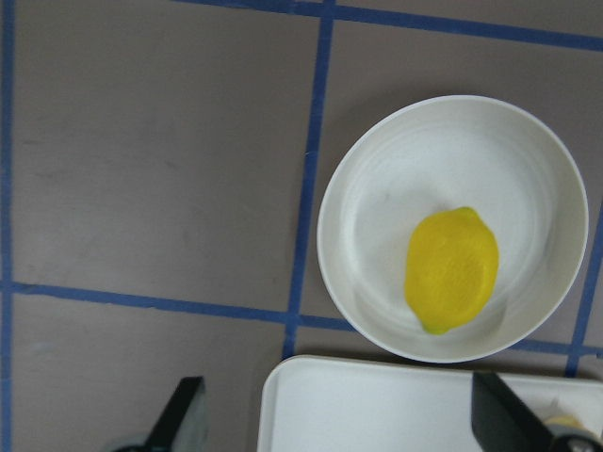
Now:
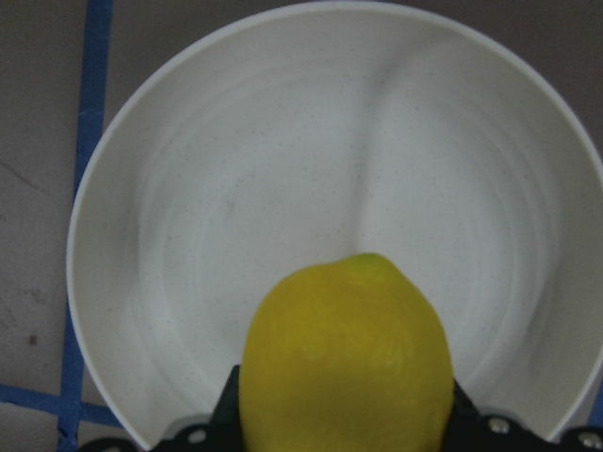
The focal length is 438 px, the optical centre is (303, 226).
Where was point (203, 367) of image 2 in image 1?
[372, 285]
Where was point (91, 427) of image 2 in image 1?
[304, 329]
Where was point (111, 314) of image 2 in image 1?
[331, 255]
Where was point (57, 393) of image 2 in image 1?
[285, 310]
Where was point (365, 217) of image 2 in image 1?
[456, 196]
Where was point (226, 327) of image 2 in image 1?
[384, 261]
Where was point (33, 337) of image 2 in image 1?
[274, 280]
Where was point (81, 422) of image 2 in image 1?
[298, 326]
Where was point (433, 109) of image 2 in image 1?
[489, 139]
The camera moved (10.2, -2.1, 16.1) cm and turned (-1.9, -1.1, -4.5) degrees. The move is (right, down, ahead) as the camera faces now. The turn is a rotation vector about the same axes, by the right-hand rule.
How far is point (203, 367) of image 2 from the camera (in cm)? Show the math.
Same point in image 1: (372, 285)
Lens distortion: small
Without the rotation = (372, 285) rotated by (1.9, 1.1, 4.5) degrees = (376, 276)
Disparity in x = 376 - 203 = 173 px
Pixels from centre = 376 - 303 = 73 px
Depth = (focal length * move right - pixels from centre * move ahead) / disparity = (438 * 10.2 - 73 * 16.1) / 173 = (4467.6 - 1175.3) / 173 = 3292.3 / 173 = 19.0 cm
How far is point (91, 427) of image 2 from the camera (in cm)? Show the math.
Same point in image 1: (304, 329)
Lens distortion: small
Without the rotation = (304, 329) rotated by (1.9, 1.1, 4.5) degrees = (305, 314)
Disparity in x = 305 - 91 = 214 px
Pixels from centre = 305 - 303 = 2 px
Depth = (focal length * move right - pixels from centre * move ahead) / disparity = (438 * 10.2 - 2 * 16.1) / 214 = (4467.6 - 32.2) / 214 = 4435.4 / 214 = 20.7 cm
